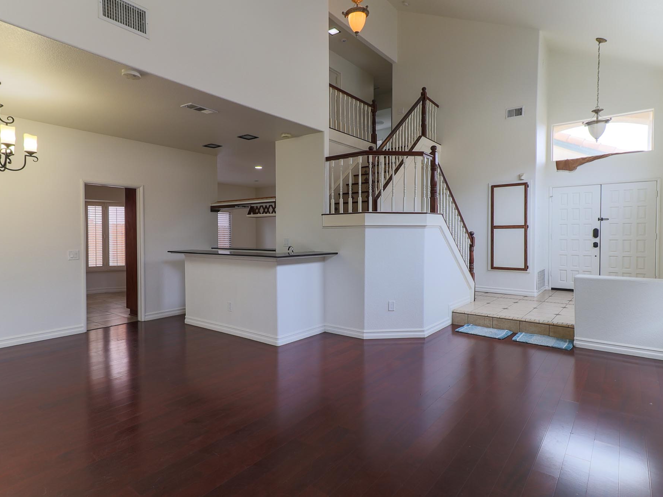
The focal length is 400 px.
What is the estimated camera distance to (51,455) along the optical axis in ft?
7.79

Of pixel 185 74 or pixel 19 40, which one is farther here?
pixel 185 74

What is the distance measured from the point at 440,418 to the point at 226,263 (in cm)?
346

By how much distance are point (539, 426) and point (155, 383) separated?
3140 millimetres

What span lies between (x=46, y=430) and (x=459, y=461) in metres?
2.72

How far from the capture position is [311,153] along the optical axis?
222 inches

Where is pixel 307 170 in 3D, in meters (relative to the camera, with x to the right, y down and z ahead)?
(-0.34, -1.12, 5.68)

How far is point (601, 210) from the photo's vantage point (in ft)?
24.1

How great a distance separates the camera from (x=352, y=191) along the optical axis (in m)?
6.81

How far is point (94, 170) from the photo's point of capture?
5456mm

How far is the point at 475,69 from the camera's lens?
7.70 metres

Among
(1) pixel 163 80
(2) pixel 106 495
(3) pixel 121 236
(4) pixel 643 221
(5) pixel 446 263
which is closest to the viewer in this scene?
(2) pixel 106 495

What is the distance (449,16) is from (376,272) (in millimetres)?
5890

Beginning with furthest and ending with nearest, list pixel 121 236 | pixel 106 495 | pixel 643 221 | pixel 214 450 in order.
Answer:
pixel 121 236
pixel 643 221
pixel 214 450
pixel 106 495

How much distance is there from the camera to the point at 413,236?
5.09 m

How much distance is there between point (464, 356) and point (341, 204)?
7.86 ft

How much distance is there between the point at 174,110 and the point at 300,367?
315 centimetres

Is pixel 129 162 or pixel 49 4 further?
pixel 129 162

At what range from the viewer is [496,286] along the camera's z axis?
759 centimetres

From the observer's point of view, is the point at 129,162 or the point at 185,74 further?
the point at 129,162

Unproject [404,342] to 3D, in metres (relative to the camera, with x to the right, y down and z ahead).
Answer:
(0.90, 1.16, 4.93)

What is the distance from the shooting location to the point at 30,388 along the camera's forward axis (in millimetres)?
3442

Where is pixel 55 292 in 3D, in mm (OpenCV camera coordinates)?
(-3592, 568, 5093)
